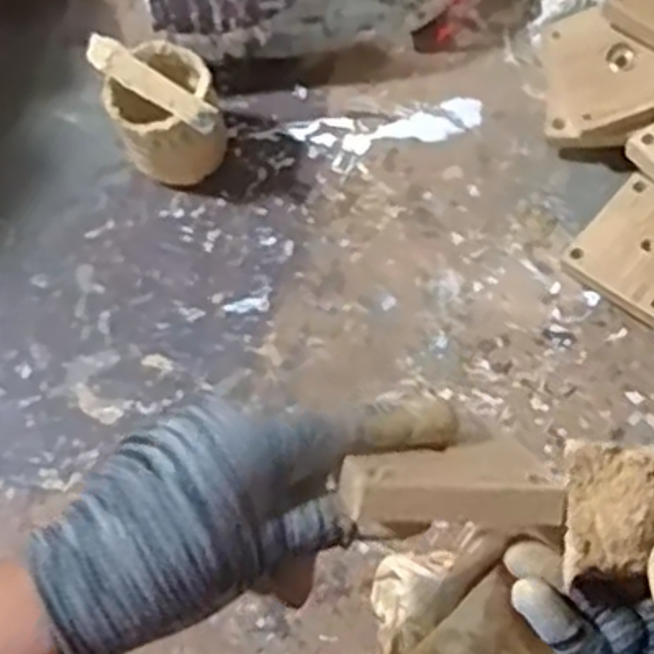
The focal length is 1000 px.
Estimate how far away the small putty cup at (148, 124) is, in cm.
65.1
